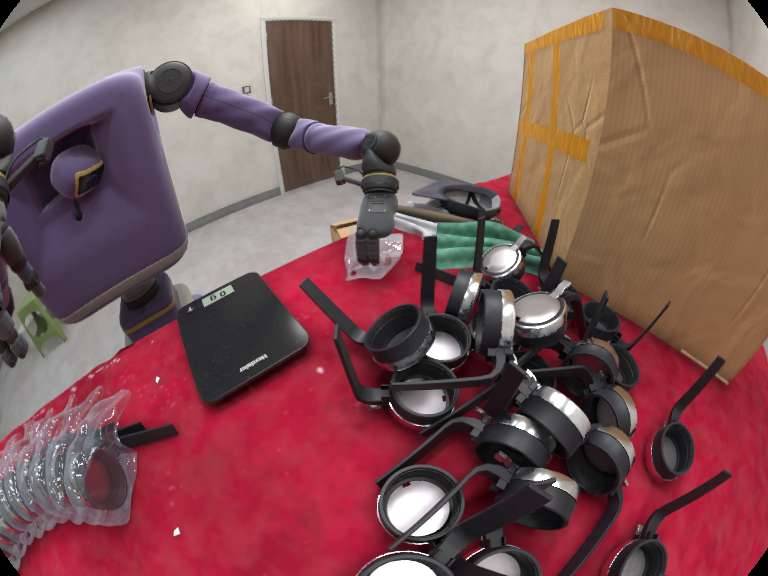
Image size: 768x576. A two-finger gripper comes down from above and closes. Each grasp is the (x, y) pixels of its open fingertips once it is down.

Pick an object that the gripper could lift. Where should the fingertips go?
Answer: [[654, 427], [673, 484]]

